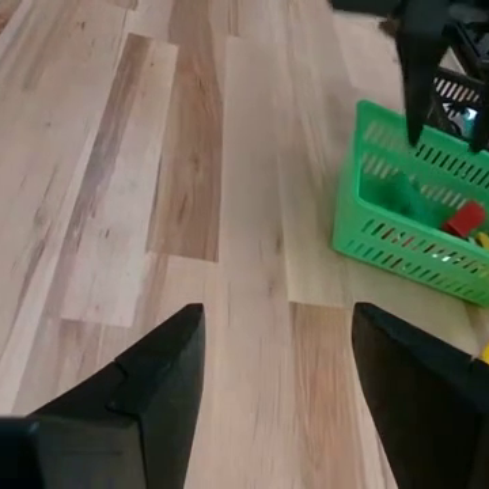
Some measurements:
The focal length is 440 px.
How far is it, along the gripper's heading, from the fingertips to the green basket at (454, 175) in m? Something like 0.249 m.
Can you confirm the green basket lies to the right of the end effector? Answer yes or no. Yes
